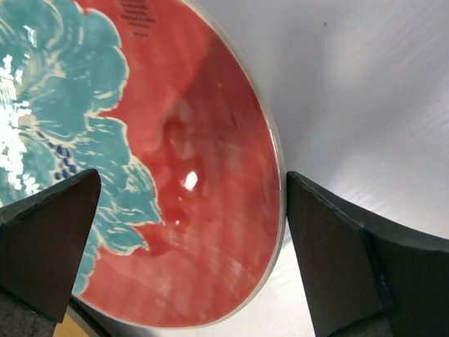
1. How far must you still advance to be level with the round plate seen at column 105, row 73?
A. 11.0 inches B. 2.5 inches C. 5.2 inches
B
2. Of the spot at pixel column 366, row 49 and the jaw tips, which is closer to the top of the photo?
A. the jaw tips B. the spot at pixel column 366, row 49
B
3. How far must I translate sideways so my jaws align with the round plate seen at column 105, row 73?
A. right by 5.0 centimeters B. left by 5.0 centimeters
B
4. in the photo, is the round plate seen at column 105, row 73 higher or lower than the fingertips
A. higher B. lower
A
